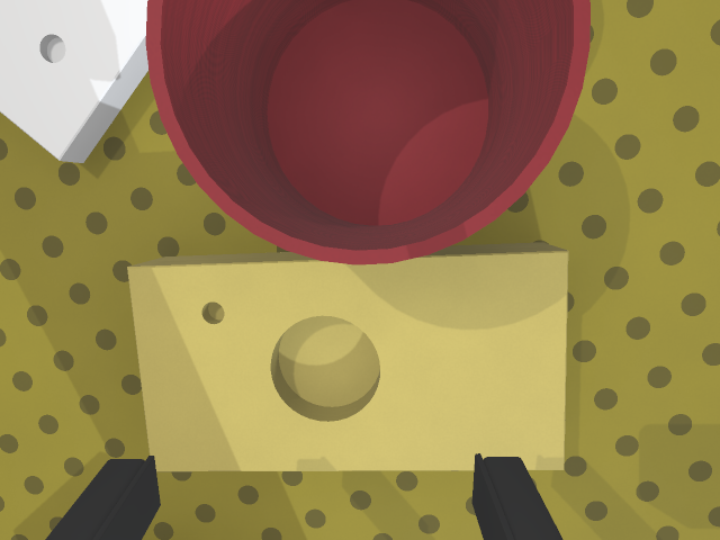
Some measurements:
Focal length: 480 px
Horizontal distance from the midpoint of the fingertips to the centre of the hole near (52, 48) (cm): 15.2
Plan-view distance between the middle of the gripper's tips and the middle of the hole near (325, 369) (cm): 0.7
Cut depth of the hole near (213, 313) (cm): 0.6
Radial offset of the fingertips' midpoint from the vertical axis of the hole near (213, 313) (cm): 5.0
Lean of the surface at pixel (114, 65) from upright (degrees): 89
